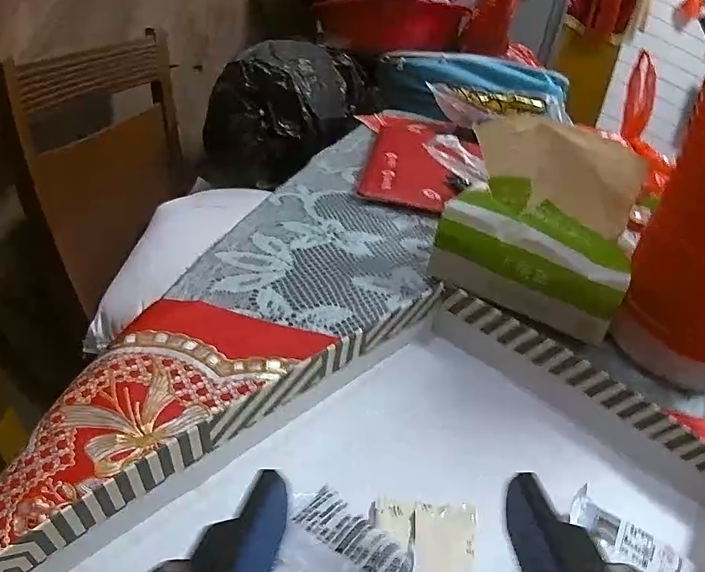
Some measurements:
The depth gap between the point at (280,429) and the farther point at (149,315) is 73 millimeters.
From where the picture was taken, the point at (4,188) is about 558 millimeters away.
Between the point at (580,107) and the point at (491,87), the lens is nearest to the point at (491,87).
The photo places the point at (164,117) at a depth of 786 millimeters.
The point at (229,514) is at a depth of 180 millimeters.
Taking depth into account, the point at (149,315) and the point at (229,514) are 162 millimeters apart.
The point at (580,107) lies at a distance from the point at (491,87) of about 1823 millimeters.
